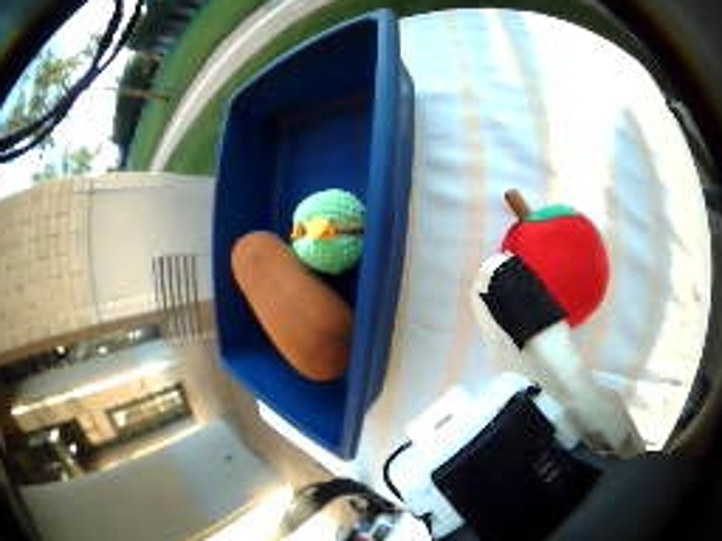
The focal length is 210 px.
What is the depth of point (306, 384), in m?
0.257
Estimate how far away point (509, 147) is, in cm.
13.0
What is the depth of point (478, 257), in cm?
16.7
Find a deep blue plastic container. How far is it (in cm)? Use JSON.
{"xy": [320, 122], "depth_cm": 23.8}
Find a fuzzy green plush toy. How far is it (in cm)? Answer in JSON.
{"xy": [325, 235], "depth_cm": 17.5}
